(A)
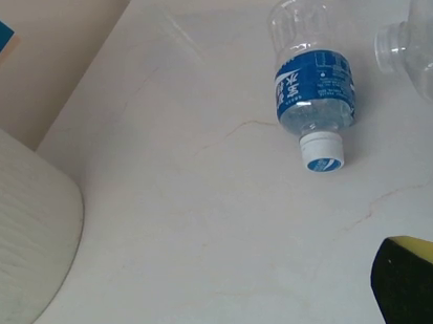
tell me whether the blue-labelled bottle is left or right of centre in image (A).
Right.
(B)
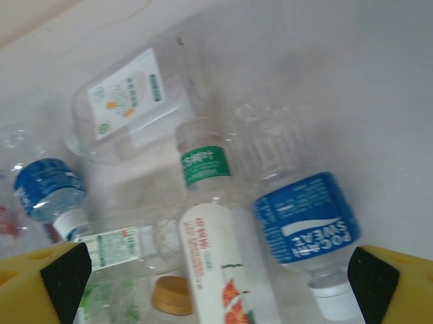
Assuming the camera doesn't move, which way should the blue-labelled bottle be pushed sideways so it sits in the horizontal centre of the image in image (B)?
Right.
